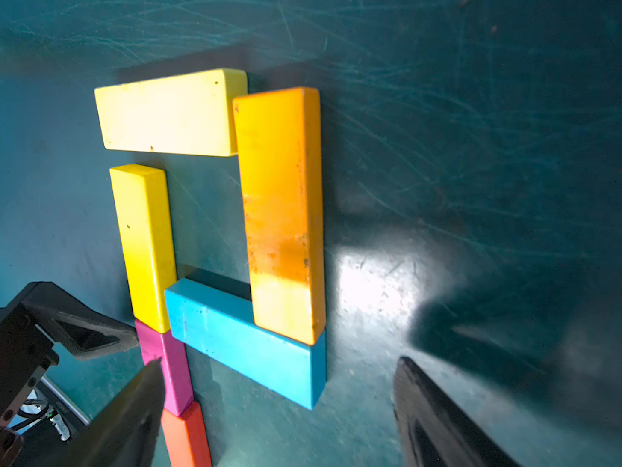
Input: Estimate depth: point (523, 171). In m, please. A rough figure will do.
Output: 0.08 m.
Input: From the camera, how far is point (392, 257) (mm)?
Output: 106 mm.
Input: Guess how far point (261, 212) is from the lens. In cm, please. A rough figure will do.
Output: 11 cm.
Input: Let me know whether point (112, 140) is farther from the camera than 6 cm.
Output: Yes.
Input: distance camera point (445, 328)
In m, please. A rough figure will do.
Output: 0.11 m.
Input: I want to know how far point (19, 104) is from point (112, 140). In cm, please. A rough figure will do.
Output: 16 cm.
